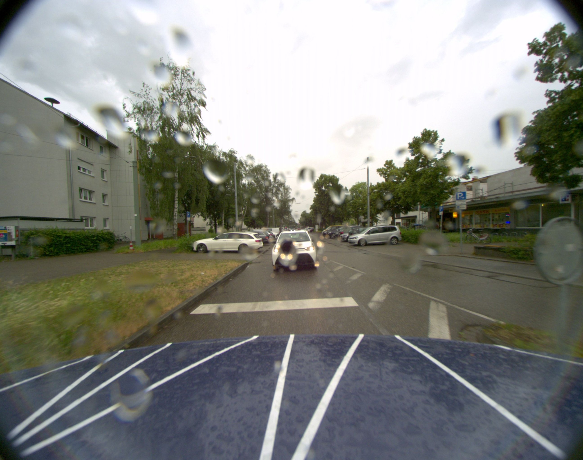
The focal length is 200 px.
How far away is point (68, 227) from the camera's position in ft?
46.4

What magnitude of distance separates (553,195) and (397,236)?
38.6 ft

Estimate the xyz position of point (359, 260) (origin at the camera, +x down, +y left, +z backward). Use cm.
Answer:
(144, -341, -1051)

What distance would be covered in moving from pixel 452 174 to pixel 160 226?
3532cm

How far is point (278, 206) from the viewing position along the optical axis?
50.1 meters

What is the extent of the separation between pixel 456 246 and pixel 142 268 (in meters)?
19.1

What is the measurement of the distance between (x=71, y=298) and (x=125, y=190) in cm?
2527

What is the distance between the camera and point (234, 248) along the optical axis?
14140mm

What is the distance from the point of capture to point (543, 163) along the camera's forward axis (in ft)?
36.3

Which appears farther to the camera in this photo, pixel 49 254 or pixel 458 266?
pixel 49 254

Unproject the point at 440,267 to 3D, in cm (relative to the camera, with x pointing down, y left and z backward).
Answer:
(147, -622, -859)

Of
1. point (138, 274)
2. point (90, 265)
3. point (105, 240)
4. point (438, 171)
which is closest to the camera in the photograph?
point (138, 274)

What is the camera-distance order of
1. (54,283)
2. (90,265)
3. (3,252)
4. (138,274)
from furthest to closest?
(3,252) → (90,265) → (138,274) → (54,283)

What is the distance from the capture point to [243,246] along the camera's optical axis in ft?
46.6

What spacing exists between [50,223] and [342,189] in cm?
4163

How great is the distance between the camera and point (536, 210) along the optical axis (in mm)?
19280

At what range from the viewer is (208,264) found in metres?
10.2

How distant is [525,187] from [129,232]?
132 ft

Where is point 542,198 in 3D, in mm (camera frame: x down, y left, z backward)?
(-2777, -20724, -16958)

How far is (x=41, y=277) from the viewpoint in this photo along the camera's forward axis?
7.76 metres

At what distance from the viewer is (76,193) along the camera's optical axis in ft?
60.5

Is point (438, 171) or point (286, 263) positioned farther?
point (438, 171)

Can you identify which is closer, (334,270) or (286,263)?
(286,263)
